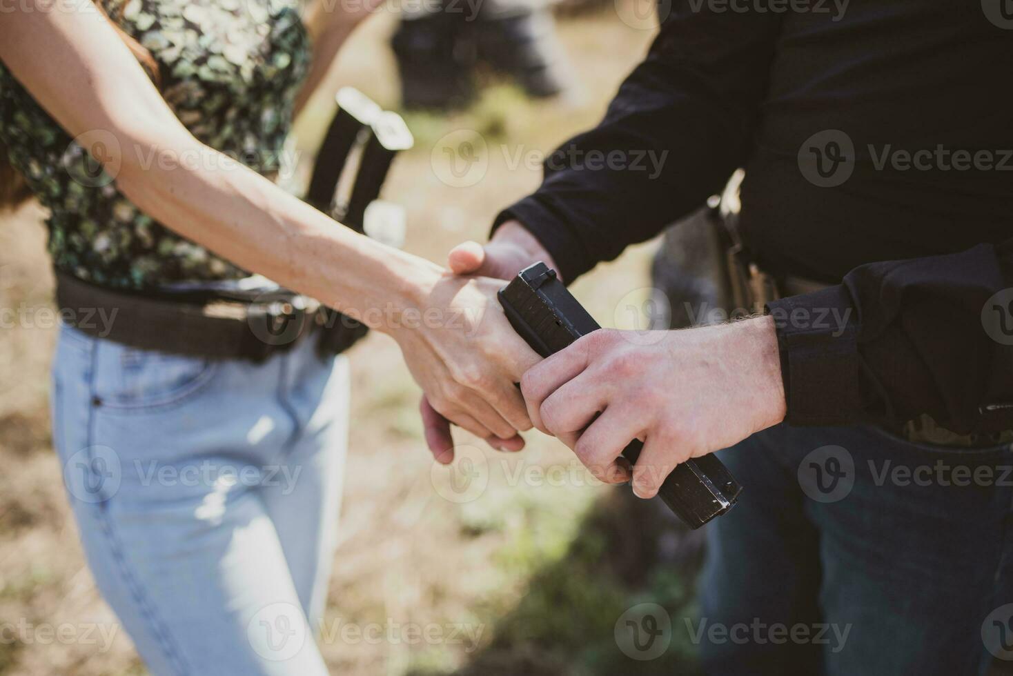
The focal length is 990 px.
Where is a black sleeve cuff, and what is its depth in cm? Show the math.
Position in the image: (820, 356)
Endpoints: (813, 294), (827, 424)
Span in pixels = √((827 − 813)² + (424 − 294)²) = 131 px
Physical span ≈ 8.2 cm
Depth = focal length × physical span ÷ span in pixels = 990 × 8.2 ÷ 131 = 62.0 cm
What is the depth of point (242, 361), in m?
0.787
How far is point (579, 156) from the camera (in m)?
0.814
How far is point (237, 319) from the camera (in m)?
0.765
